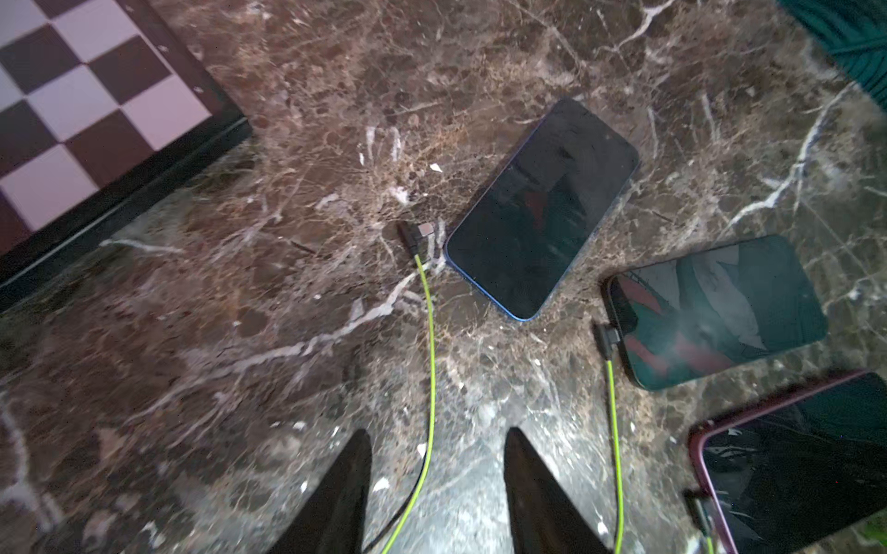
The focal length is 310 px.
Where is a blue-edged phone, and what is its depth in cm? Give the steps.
Position in the image: (513, 247)
Opposite edges: (500, 174), (585, 241)
Apparent size = √((585 − 500)² + (241 − 174)²) = 108 px
Physical size ≈ 7.0 cm
Distance = focal length × physical size ÷ apparent size = 310 × 7.0 ÷ 108 = 20.1 cm
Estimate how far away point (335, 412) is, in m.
0.175
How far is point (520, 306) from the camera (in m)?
0.192
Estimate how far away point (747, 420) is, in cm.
19.3
